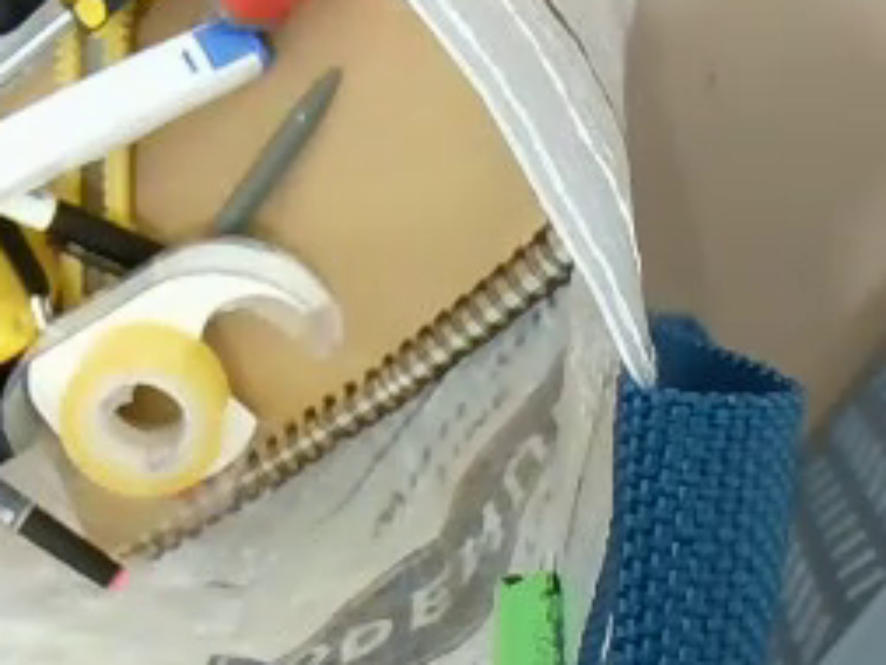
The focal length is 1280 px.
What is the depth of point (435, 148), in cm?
23.9
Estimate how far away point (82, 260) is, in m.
0.249
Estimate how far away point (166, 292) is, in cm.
24.3
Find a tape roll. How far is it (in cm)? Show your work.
Location: (138, 453)
Endpoints: (65, 396), (227, 423)
Apparent span = √((227 − 65)² + (423 − 396)²) = 164 px
Real span ≈ 3.3 cm
Depth = focal length × real span / apparent span = 1280 × 3.3 / 164 = 25.8 cm
